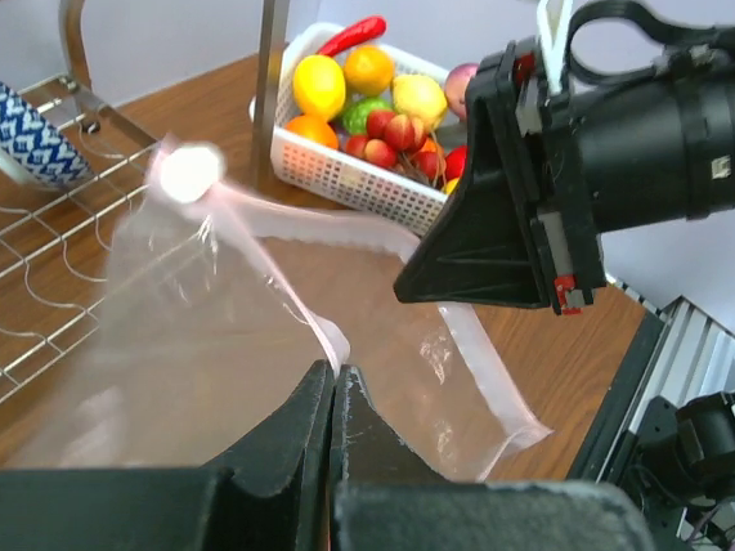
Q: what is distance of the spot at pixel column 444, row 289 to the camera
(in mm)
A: 251 mm or so.
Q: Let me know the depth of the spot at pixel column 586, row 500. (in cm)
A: Roughly 3 cm from the viewpoint.
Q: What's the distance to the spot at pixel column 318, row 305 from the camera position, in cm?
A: The camera is 56 cm from the spot at pixel column 318, row 305.
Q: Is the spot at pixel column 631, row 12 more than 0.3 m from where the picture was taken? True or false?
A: False.
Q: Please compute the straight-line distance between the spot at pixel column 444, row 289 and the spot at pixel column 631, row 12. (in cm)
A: 14 cm or so.
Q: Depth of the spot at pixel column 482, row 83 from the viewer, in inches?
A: 7 in.
